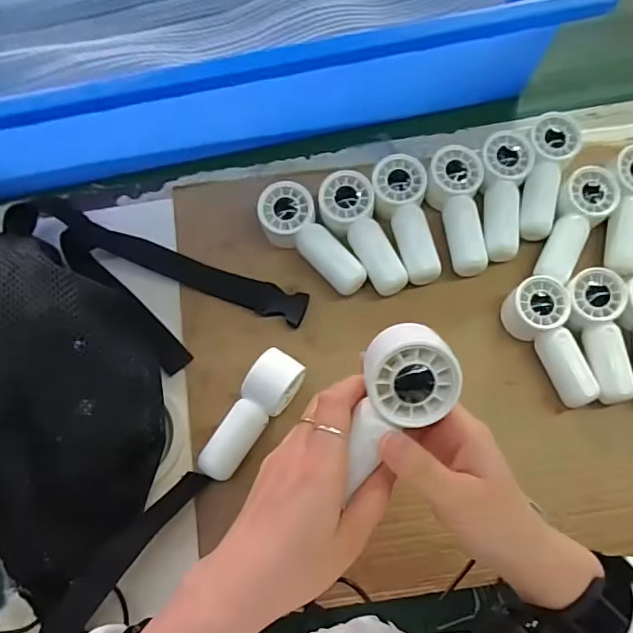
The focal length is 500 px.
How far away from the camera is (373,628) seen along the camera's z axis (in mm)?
290

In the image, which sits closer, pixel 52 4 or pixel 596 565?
pixel 596 565

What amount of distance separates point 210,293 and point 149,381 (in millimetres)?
101

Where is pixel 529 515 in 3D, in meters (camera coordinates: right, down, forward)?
(0.114, 0.107, 0.248)

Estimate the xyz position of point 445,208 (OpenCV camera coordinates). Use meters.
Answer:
(0.114, -0.088, 0.457)

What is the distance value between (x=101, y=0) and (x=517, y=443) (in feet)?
1.99

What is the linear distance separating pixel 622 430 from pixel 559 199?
0.682ft

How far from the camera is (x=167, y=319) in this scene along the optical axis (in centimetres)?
44.1

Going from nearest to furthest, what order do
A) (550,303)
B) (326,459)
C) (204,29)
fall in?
(326,459) < (550,303) < (204,29)

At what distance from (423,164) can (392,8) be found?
0.23 m

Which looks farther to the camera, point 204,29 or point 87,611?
point 204,29

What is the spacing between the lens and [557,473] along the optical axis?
1.261ft

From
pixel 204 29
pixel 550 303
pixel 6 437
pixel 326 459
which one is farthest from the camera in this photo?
pixel 204 29

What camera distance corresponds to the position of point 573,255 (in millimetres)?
437

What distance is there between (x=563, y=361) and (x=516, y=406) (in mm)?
51

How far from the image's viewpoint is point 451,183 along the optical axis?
0.46 metres

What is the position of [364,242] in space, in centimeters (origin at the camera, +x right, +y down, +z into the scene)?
(4.2, -5.7, 44.0)

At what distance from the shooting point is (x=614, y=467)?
0.38 meters

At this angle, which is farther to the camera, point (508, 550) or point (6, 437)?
point (6, 437)

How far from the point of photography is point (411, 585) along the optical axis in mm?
354

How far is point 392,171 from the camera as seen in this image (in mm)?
460

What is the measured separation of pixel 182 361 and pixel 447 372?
0.830ft

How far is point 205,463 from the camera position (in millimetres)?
373
